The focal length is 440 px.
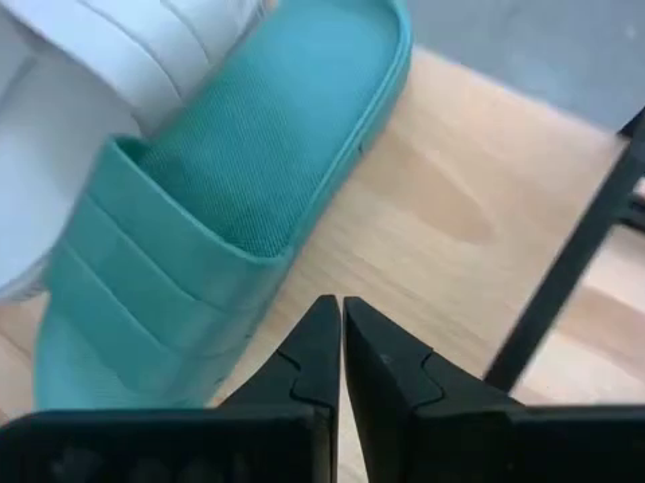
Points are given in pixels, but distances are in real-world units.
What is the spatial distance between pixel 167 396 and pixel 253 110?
0.419 feet

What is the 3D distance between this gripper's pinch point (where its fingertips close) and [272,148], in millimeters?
100

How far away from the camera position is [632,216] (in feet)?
1.069

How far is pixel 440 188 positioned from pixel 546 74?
1.216 m

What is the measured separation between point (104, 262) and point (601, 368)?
331mm

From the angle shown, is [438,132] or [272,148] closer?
[272,148]

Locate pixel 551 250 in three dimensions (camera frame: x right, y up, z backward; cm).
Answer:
(10.3, -0.4, -20.0)

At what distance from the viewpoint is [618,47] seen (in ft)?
3.897

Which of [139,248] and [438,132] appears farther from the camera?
[438,132]

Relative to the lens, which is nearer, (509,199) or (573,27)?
(509,199)

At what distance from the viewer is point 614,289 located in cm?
32.5

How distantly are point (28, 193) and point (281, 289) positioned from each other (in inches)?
5.64

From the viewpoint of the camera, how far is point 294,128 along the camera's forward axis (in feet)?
0.626

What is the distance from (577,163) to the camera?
20.5 centimetres

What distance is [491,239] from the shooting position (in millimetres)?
205

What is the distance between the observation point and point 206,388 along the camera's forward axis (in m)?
0.190

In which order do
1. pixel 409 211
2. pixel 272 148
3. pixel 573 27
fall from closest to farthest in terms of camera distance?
pixel 272 148 < pixel 409 211 < pixel 573 27

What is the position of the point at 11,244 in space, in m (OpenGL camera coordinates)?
(-0.157, -0.002, -0.214)

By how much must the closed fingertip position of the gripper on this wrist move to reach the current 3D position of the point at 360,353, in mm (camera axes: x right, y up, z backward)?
(0, -5, 23)

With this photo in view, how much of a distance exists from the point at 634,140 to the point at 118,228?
232 mm

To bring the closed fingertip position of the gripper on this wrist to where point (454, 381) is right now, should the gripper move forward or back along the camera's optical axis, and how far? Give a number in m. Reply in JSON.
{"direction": "back", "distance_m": 0.044}

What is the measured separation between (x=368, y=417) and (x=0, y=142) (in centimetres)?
25.5

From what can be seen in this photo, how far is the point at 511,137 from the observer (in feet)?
0.699

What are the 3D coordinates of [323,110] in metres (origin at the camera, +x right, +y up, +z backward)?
(0.000, 0.058, -0.195)

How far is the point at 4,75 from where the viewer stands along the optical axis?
24.0 centimetres

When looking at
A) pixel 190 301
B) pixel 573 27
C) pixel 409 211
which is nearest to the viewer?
pixel 190 301

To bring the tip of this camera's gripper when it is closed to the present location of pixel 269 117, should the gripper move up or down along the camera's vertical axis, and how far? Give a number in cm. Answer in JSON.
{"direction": "up", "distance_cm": 7.2}
